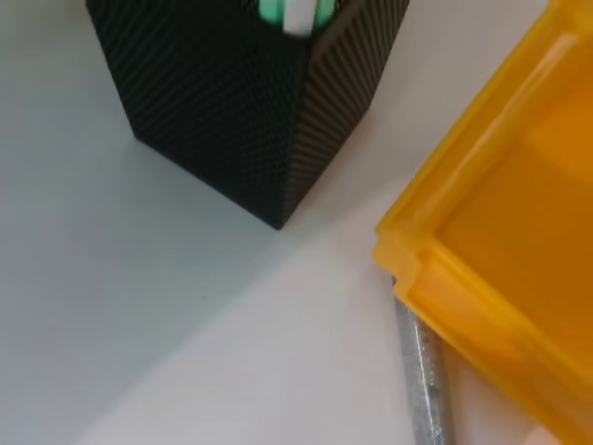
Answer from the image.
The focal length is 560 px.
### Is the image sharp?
No, it's somewhat soft and blurry.

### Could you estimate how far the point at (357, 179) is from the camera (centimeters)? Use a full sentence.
As far as I can tell, the point at (357, 179) is 23.0 centimeters from the camera.

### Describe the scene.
A black, ridged, angular container stands on a pale surface with something green and white inside it. On the right is a yellow-orange plastic tray or bin, with a slim silver object partly hidden beneath its edge. A soft shadow covers the left side of the surface.

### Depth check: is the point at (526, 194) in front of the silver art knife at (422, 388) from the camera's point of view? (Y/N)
N.

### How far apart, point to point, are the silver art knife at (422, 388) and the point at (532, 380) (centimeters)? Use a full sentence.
Taking depth into account, the silver art knife at (422, 388) and the point at (532, 380) are 4.5 centimeters apart.

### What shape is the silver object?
It is long, straight and thin, like a rod.

